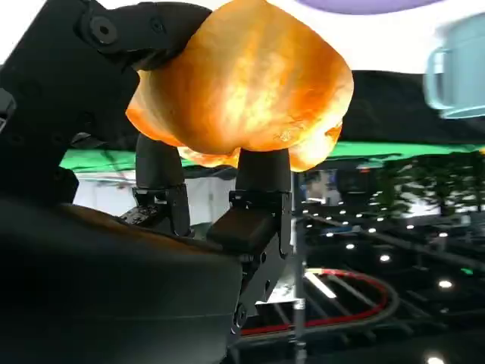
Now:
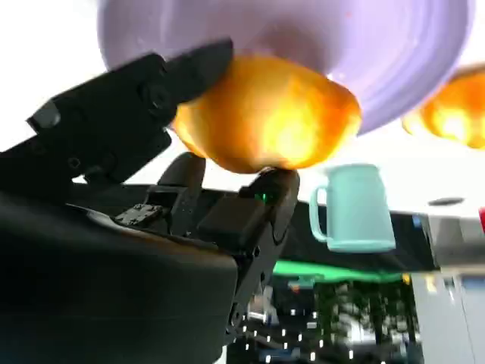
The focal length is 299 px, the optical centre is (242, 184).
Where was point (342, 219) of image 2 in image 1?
[466, 83]
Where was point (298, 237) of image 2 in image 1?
[379, 117]
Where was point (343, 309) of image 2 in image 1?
[407, 187]
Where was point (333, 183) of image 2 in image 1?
[454, 42]
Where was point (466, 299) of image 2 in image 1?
out of view
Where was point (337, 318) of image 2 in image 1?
[399, 196]
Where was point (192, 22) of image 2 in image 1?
out of view
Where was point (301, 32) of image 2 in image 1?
out of view
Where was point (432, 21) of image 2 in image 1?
out of view
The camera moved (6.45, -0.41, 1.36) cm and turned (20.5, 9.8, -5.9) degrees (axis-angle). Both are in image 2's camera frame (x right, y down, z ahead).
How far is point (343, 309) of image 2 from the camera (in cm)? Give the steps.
In image 1: (407, 187)
Lens distortion: small
With the camera's turn undone = (407, 187) rotated by (-20.5, -9.8, 5.9) degrees = (348, 310)
Parallax in x = 348 - 343 = 5 px, too small to triangulate
Estimated depth ≈ 385.7 cm
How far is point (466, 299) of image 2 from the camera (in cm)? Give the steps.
In image 1: out of view, so can't triangulate
Estimated depth ≈ 200.3 cm
